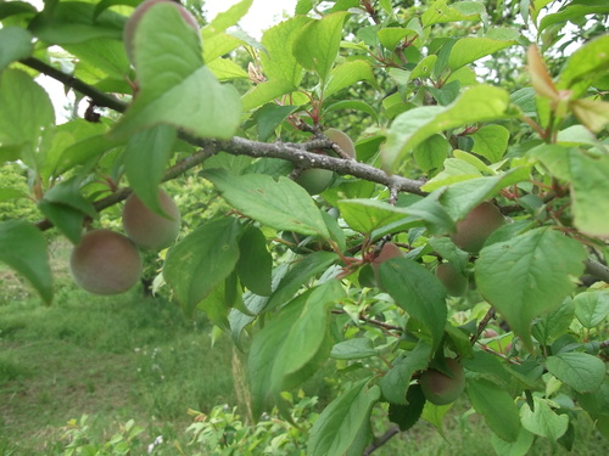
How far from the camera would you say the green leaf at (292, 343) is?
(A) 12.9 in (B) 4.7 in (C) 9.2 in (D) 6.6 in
A
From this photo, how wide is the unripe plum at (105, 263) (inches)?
1.3 in
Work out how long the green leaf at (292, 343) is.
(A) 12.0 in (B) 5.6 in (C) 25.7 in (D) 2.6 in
D
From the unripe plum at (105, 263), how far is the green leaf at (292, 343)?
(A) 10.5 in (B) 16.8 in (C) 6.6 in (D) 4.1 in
D
